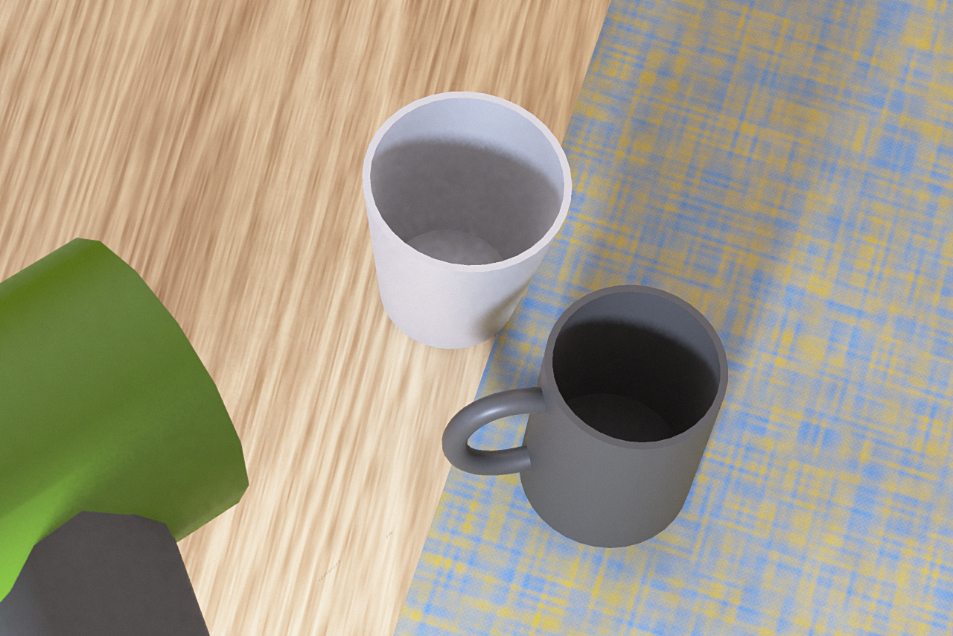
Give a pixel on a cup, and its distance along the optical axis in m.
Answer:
(461, 211), 1.225 m

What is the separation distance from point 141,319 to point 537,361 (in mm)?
583

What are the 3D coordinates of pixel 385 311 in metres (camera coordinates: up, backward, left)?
(0.003, -1.219, 0.038)

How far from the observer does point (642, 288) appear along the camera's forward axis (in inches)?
44.50

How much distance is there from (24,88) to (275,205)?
0.120m

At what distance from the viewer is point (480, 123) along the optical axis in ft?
3.871

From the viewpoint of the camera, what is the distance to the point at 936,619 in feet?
3.856

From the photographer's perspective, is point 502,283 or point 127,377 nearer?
point 127,377

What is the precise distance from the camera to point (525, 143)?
3.859ft

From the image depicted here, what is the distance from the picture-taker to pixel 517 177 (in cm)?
119.3

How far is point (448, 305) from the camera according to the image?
45.90 inches

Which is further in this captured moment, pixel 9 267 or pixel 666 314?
pixel 9 267

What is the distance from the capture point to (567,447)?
111.8 centimetres

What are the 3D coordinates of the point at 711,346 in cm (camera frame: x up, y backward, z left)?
(-1.1, -112.6, -9.0)

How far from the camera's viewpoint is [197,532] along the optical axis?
1.164 meters

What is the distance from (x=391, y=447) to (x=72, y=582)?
56.6 cm

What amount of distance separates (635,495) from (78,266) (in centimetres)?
51.3

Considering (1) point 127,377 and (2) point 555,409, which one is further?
(2) point 555,409
